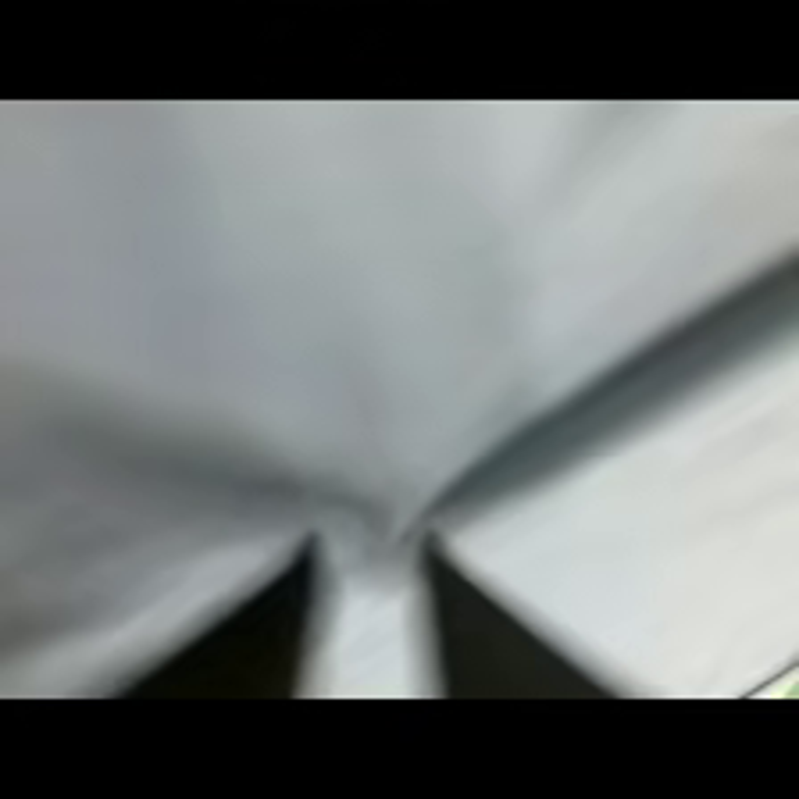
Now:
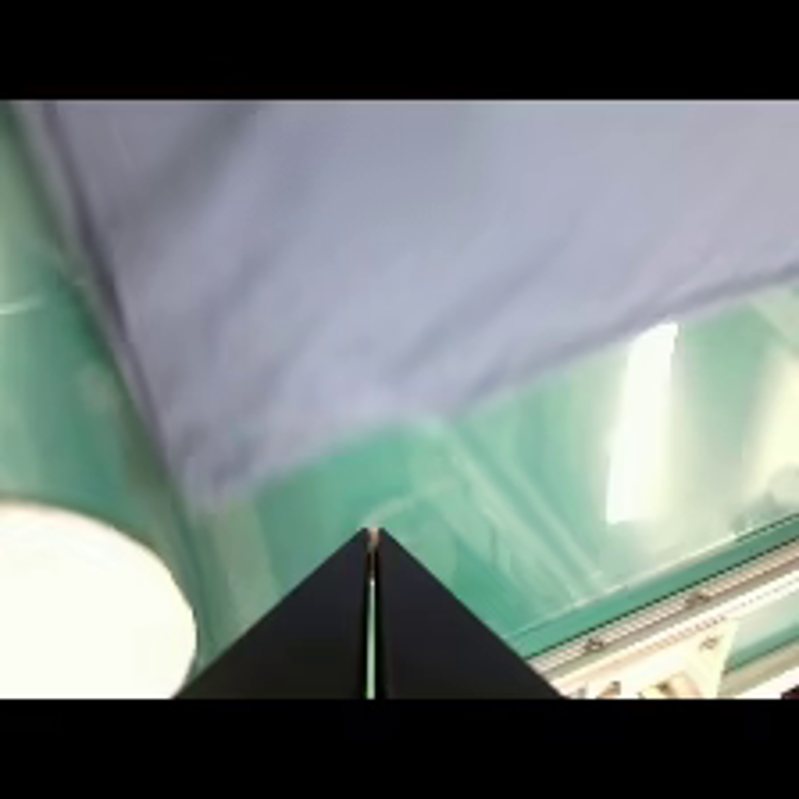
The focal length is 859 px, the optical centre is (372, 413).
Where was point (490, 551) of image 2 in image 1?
out of view
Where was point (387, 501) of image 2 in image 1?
out of view
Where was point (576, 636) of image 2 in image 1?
out of view
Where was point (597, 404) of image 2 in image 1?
out of view
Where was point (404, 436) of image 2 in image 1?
out of view
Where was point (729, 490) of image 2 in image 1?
out of view
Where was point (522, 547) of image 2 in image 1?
out of view
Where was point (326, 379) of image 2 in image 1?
out of view
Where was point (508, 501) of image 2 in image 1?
out of view
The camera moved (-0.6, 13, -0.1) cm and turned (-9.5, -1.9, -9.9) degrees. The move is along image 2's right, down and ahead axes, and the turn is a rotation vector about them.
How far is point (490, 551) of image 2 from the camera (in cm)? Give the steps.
Match in image 1: out of view, so can't triangulate
Depth by eye ~ 40.9 cm
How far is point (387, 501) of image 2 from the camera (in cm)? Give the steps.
Match in image 1: out of view, so can't triangulate
Depth by eye ~ 36.1 cm
